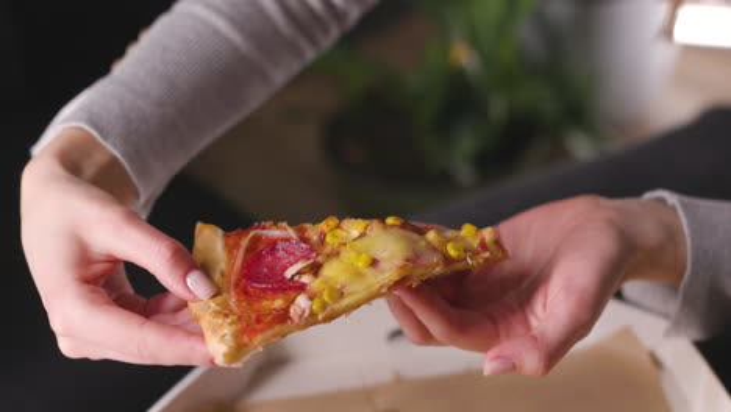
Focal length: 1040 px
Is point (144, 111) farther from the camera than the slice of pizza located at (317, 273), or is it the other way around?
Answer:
point (144, 111)
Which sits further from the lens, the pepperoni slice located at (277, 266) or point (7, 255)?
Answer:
point (7, 255)
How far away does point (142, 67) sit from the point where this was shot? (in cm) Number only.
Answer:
62.1
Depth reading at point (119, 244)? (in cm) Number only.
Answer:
50.3
